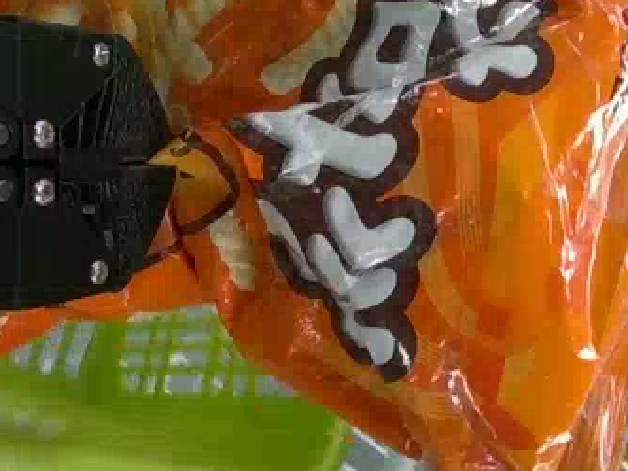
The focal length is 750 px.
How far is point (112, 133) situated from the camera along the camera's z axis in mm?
163

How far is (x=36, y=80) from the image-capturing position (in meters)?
0.142

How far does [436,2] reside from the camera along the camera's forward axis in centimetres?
17.2

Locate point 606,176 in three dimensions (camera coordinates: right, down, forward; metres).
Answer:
(0.070, -0.014, 0.172)

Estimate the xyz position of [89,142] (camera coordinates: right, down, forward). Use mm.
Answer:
(-45, -19, 159)

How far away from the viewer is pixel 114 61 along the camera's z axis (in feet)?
0.526

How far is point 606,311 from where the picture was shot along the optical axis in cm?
17.4

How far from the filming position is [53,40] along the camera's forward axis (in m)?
0.144

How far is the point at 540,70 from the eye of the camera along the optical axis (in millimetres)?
166

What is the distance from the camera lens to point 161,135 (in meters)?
0.179

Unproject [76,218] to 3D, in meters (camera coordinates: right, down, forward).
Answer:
(-0.045, -0.004, 0.152)

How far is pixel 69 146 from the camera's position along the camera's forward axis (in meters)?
0.154
